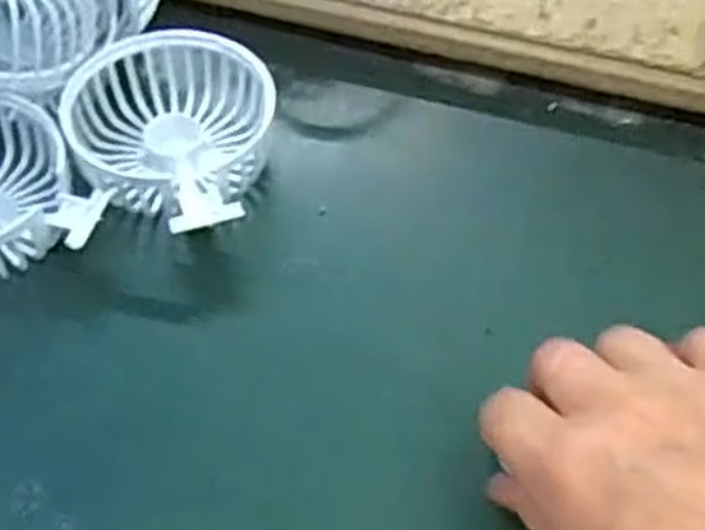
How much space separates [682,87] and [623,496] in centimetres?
25.0

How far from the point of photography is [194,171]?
1.274 feet

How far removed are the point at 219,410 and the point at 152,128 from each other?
13.3cm

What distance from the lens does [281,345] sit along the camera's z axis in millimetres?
367

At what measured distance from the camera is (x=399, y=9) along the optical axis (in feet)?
1.434

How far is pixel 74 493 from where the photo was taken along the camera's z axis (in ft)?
1.050

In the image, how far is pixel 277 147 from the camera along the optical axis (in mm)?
412

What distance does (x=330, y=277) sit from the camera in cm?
37.8

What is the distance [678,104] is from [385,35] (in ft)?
0.459

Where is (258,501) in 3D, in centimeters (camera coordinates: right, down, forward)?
(-4.0, 10.0, 35.2)

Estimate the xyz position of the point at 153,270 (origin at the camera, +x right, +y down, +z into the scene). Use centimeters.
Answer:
(-8.6, 0.3, 37.1)

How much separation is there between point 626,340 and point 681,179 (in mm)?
165

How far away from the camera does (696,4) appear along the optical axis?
44.1 cm

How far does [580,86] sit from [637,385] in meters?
0.212

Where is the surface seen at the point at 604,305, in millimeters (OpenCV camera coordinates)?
(112, 20, 393)

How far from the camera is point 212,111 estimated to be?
1.335ft

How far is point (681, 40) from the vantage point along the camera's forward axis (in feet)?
1.395

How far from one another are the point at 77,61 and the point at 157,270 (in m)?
0.098
